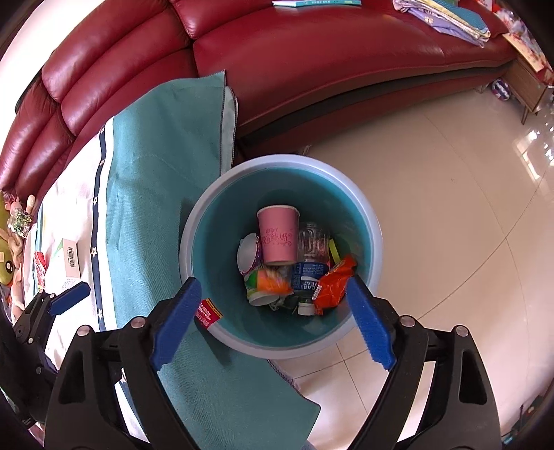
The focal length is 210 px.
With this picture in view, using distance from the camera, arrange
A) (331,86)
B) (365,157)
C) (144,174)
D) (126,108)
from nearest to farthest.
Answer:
(144,174) < (126,108) < (331,86) < (365,157)

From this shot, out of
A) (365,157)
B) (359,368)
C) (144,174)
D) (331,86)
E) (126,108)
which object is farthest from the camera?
(365,157)

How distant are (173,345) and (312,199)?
0.878ft

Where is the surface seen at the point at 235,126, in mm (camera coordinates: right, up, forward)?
(-77, 193, 389)

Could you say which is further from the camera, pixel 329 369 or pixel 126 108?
pixel 329 369

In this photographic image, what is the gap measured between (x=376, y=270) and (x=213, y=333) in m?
0.185

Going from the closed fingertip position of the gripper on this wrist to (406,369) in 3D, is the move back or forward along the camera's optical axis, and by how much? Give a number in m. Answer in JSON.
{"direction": "back", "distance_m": 0.084}

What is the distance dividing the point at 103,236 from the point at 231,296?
0.712 feet

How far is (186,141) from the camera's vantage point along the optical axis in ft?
1.182

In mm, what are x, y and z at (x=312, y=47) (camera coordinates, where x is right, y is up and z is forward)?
(90, 404, 358)

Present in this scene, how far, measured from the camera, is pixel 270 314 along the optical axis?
0.348 m

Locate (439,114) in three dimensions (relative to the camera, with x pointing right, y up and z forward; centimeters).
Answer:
(75.9, 49.7, 65.1)

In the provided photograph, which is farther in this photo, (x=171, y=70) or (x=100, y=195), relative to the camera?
(x=171, y=70)

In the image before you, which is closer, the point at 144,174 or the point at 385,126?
the point at 144,174

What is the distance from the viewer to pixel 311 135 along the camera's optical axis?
55.9 centimetres

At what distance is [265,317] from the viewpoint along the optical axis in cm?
32.6

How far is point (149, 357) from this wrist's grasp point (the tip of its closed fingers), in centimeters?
8.9

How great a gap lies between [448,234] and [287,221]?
60.3 centimetres

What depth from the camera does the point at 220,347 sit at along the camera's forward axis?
0.734 feet

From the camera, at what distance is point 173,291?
0.199 m

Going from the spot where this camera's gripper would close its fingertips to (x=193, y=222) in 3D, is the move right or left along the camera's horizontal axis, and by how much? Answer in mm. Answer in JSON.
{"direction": "left", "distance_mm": 102}

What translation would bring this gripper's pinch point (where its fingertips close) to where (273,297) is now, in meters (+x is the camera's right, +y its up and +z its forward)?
(-0.002, -0.088, 0.213)

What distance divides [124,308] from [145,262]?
6.7cm

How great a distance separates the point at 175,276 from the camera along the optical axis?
21.5cm

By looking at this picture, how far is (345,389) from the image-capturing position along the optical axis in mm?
481

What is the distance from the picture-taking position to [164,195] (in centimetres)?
24.6

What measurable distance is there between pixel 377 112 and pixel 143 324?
0.724 m
